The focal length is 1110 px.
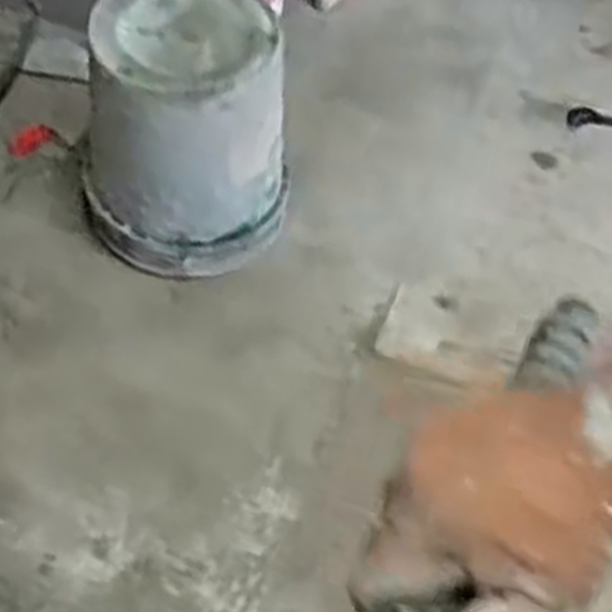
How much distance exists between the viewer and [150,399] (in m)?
1.658

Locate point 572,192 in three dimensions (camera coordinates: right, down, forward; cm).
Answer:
(43.3, -18.2, 182.7)

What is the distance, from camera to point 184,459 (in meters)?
1.651

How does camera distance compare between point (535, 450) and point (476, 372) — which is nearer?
point (535, 450)

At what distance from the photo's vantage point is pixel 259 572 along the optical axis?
1.397 meters

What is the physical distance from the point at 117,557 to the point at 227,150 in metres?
0.585

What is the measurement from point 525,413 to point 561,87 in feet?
5.623

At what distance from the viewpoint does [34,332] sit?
65.05 inches

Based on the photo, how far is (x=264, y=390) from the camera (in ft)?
5.433

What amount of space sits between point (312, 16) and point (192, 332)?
28.16 inches

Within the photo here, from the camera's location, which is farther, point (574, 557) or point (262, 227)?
point (262, 227)

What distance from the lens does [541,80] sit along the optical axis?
6.769 ft

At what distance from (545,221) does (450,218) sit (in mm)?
153

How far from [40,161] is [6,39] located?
35.3 centimetres

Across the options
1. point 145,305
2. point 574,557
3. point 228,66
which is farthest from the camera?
point 145,305

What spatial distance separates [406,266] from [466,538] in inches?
53.36

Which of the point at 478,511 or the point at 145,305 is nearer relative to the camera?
the point at 478,511

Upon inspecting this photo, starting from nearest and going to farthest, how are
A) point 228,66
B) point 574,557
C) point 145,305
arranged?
1. point 574,557
2. point 228,66
3. point 145,305

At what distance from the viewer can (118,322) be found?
1682 millimetres

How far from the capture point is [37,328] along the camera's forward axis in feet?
5.427

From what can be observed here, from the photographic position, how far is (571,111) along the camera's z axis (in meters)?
1.958

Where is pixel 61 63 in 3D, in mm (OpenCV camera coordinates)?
(-449, -443, 2063)

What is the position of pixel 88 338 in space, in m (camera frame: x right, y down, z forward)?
(-0.328, 0.049, 1.665)
